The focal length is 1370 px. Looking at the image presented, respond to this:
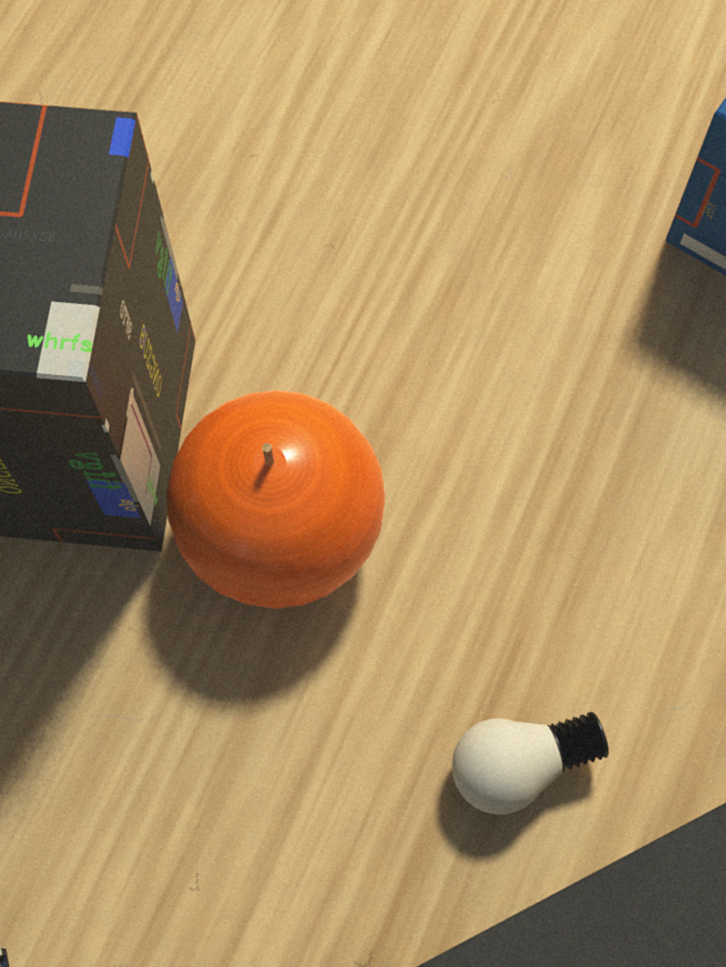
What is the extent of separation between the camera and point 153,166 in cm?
47.0

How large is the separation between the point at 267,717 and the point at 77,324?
0.144 metres

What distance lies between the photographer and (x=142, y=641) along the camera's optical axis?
409mm

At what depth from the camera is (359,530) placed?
376mm

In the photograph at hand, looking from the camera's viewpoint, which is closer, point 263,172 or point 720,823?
point 720,823

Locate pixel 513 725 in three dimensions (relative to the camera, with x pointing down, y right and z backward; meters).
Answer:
(0.067, 0.042, -0.379)

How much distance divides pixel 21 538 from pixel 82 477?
0.222 feet

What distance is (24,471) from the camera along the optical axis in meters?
0.364

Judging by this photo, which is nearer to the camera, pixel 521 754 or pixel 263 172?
pixel 521 754

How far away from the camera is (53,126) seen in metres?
0.329

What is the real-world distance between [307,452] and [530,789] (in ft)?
0.362

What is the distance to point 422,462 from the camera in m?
0.430

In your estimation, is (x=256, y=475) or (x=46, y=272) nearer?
(x=46, y=272)

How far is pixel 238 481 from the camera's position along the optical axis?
1.203ft

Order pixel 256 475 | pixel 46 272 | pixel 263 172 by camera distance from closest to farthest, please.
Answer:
pixel 46 272
pixel 256 475
pixel 263 172

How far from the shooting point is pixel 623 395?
43.8 centimetres

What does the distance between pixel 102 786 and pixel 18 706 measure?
1.38 inches

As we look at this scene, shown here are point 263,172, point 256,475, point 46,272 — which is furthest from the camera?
point 263,172

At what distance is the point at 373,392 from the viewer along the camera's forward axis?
1.439ft

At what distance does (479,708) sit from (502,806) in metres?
0.036

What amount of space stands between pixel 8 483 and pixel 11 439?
0.034 metres

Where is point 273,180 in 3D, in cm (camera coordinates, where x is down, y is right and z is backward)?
(-10.4, -3.1, -46.7)

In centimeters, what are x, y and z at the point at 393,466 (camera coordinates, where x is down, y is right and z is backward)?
(-0.5, 1.0, -42.9)
